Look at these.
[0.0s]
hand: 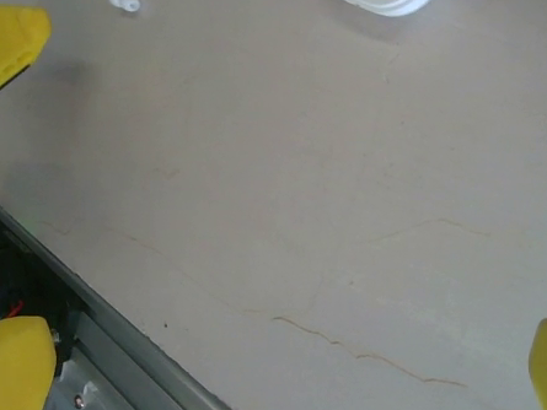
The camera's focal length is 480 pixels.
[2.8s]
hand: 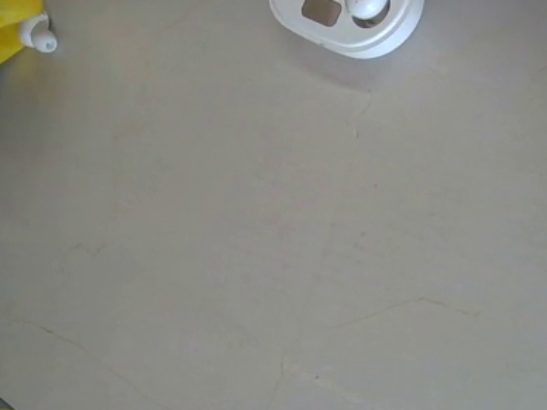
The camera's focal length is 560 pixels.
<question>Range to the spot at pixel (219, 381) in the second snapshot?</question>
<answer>I'd say 23cm.</answer>
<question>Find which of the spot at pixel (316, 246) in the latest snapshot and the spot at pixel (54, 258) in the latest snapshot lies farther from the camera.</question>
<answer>The spot at pixel (54, 258) in the latest snapshot lies farther out.</answer>
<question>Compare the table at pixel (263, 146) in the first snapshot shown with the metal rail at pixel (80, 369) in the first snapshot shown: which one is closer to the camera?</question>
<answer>That would be the table.</answer>
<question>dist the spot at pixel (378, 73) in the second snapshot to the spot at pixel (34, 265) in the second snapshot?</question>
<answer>Roughly 21cm in a straight line.</answer>
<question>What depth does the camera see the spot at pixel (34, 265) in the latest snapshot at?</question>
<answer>Its depth is about 30cm.</answer>
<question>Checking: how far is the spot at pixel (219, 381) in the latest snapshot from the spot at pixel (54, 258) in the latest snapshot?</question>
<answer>I'd say 12cm.</answer>
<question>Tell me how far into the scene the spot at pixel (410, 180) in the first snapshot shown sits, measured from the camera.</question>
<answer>Roughly 20cm.</answer>
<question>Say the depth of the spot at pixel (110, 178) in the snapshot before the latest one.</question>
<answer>It's about 34cm away.</answer>
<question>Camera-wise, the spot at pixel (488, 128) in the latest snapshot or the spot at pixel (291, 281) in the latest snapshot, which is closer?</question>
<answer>The spot at pixel (488, 128) in the latest snapshot is nearer.</answer>
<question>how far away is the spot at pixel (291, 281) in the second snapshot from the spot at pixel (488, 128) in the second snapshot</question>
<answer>Roughly 9cm.</answer>
